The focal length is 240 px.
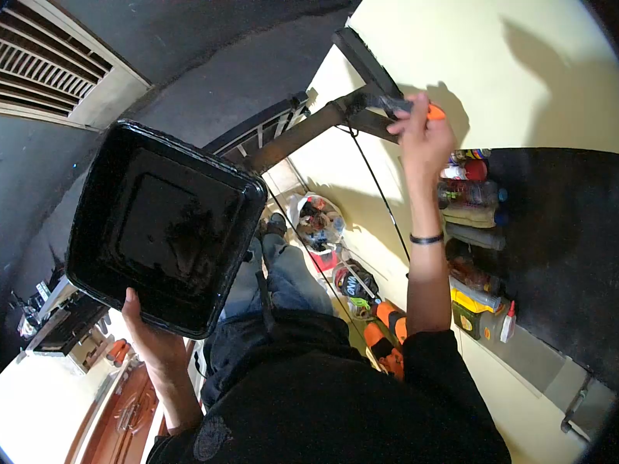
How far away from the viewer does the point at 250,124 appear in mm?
738

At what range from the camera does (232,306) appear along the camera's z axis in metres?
0.545

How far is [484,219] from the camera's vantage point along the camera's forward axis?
525 mm

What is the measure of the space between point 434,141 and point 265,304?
0.458 m

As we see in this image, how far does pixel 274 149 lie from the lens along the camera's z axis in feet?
1.231

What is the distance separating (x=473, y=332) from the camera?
0.686 meters

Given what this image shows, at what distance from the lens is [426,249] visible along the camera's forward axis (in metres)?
0.314

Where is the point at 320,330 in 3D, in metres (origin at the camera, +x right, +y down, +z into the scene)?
(0.024, 0.201, 0.455)

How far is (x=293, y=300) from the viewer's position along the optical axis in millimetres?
559

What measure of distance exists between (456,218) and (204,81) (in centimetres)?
219.9

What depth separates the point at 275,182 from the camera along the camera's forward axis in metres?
2.173

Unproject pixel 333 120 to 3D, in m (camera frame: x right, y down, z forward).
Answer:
(0.047, -0.206, 0.404)

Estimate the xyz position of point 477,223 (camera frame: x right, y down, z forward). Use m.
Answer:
(0.484, -0.024, 0.558)

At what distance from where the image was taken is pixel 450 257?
68.9 cm
